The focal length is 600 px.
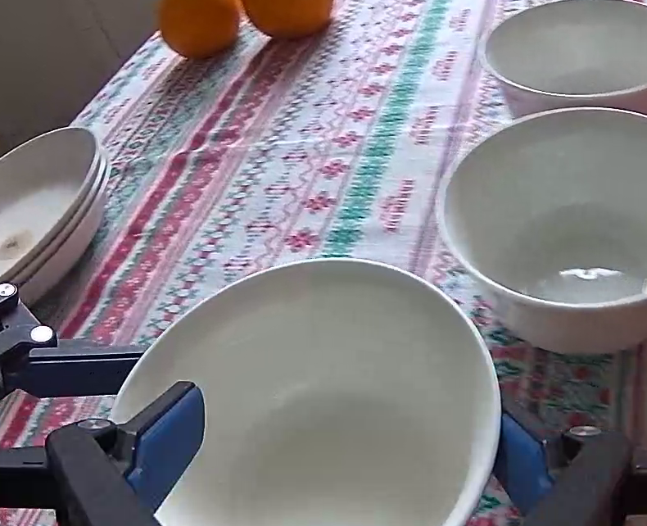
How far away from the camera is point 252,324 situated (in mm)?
171

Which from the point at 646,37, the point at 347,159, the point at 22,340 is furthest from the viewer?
the point at 347,159

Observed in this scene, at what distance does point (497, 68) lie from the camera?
295mm

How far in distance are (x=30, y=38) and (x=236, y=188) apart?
4.598 feet

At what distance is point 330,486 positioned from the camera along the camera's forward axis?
15.7 centimetres

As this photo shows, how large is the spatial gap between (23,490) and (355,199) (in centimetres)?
26.8

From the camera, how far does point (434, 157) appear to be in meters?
0.334

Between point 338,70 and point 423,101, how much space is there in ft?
0.313

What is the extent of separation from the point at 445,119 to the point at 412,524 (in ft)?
0.887

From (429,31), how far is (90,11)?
46.60 inches

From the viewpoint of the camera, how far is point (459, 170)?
0.787 ft

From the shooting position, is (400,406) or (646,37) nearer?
(400,406)

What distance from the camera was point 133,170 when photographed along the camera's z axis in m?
0.447

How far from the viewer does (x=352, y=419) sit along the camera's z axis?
6.43 inches

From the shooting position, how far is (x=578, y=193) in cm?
24.8

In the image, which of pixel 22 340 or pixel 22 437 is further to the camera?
pixel 22 437

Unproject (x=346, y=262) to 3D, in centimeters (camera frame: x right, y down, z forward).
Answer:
(0.6, 0.0, 16.2)

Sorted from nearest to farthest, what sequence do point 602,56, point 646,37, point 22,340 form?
point 22,340 → point 646,37 → point 602,56

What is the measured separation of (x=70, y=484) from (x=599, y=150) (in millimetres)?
236

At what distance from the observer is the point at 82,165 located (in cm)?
42.5

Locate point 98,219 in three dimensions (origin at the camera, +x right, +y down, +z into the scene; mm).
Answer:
(-146, -28, 378)

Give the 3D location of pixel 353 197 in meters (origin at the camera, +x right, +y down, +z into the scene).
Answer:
(0.016, -0.036, 0.335)

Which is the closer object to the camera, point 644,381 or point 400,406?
point 400,406
